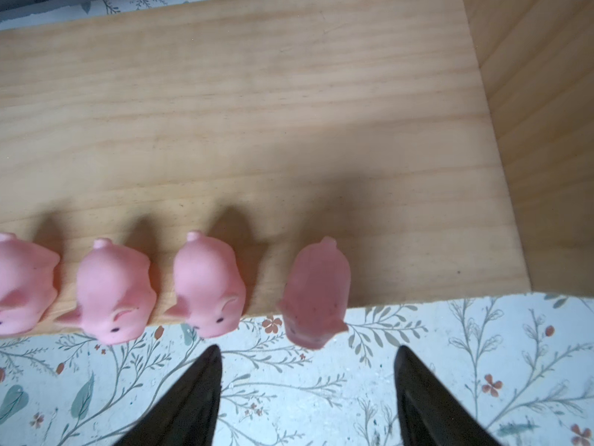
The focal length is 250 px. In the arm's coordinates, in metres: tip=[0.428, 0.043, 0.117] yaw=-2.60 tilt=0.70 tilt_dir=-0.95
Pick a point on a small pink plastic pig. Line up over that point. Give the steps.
Small pink plastic pig: pixel (315, 298)
Going straight down, the gripper lands at: (308, 347)
Offset right in the picture ≈ 0.003 m
Offset up in the picture ≈ 0.019 m
Picture right, in the arm's axes = (cos(yaw), sin(yaw)) = (cos(-2.60), sin(-2.60)) = (-0.857, -0.516)
Picture up, in the arm's axes = (-sin(yaw), cos(yaw)) = (0.516, -0.857)
Move = offset right × picture right + offset up × picture up = 0.003 × (-0.857, -0.516) + 0.019 × (0.516, -0.857) = (0.007, -0.018) m
Goal = tip + move = (0.428, 0.043) + (0.007, -0.018) = (0.435, 0.025) m
Length of the move = √(0.007² + (-0.018)²) = 0.019 m
Lined up before moving (within 0.02 m)? 0.019 < 0.02, so yes
